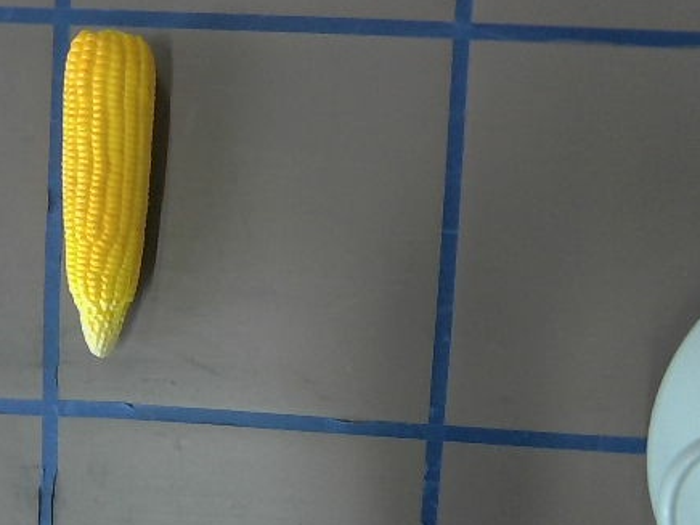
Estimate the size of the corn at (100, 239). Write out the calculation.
Physical span ≈ 18.1 cm
Opposite edges: (95, 353), (112, 31)
Apparent span = √((112 - 95)² + (353 - 31)²) = 322 px
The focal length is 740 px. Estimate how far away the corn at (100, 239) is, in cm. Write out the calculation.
Distance = focal length × physical span / apparent span = 740 × 18.1 / 322 = 41.6 cm
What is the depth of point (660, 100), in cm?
43.0
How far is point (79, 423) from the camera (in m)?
0.47
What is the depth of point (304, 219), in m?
0.45
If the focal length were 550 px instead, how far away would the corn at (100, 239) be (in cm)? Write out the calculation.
Distance = focal length × physical span / apparent span = 550 × 18.1 / 322 = 30.9 cm
